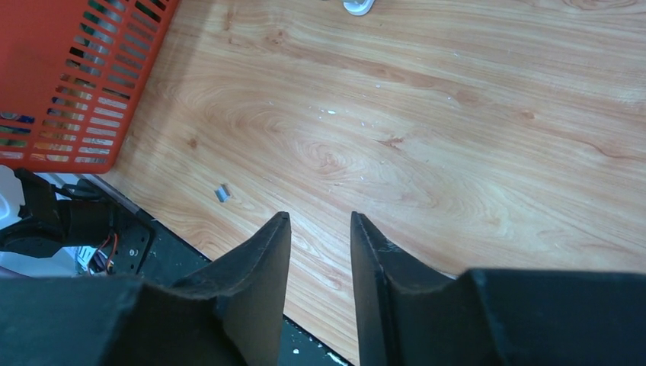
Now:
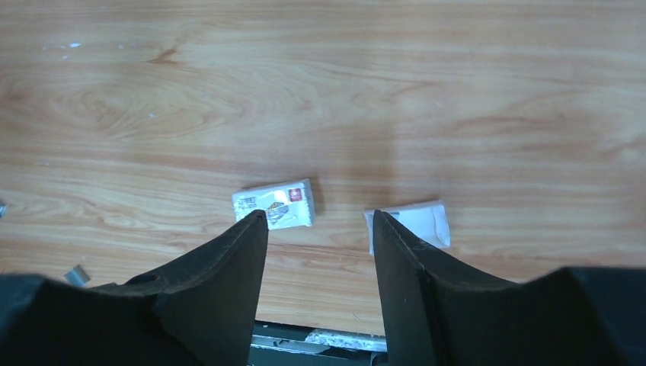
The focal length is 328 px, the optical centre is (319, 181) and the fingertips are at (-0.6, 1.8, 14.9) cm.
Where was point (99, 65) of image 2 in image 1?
[340, 130]
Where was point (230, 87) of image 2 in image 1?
[434, 182]
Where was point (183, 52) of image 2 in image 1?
[407, 144]
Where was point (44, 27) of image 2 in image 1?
[317, 94]
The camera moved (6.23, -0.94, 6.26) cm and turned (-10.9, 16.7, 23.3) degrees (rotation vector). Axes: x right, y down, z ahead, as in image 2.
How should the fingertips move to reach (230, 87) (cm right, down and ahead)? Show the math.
Same point in image 1: (434, 182)
Lens distortion: small
Corrected for the turn = (434, 182) rotated by (10.9, -16.7, -23.3) degrees = (317, 96)
Shift in x = 317 - 230 = 87 px
Pixels from centre = 317 - 319 = -2 px
Depth = (focal length * move right - pixels from centre * move ahead) / shift = (328 * 6.23 - (-2) * 6.26) / 87 = (2043.44 - (-12.52)) / 87 = 2055.96 / 87 = 23.6 cm
Right of the camera = (x - centre x) * depth / focal length = (230 - 319) * 23.6 / 328 = -6.4 cm
Down from the camera = (y - centre y) * depth / focal length = (87 - 181) * 23.6 / 328 = -6.8 cm
From the fingertips = (right, down, depth) - fingertips = (-6.4, -6.8, 23.6) - (-0.6, 1.8, 14.9) = (-5.8, -8.6, 8.7) cm
Between the fingers? no
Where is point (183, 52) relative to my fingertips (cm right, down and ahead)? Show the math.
Same point in image 1: (407, 144)
Lens distortion: small
Corrected for the turn = (407, 144) rotated by (10.9, -16.7, -23.3) degrees = (279, 68)
Shift in x = 279 - 183 = 96 px
Pixels from centre = 279 - 319 = -40 px
Depth = (focal length * move right - pixels from centre * move ahead) / shift = (328 * 6.23 - (-40) * 6.26) / 96 = (2043.44 - (-250.4)) / 96 = 2293.84 / 96 = 23.9 cm
Right of the camera = (x - centre x) * depth / focal length = (183 - 319) * 23.9 / 328 = -9.9 cm
Down from the camera = (y - centre y) * depth / focal length = (52 - 181) * 23.9 / 328 = -9.4 cm
From the fingertips = (right, down, depth) - fingertips = (-9.9, -9.4, 23.9) - (-0.6, 1.8, 14.9) = (-9.3, -11.2, 9.0) cm
Between the fingers? no
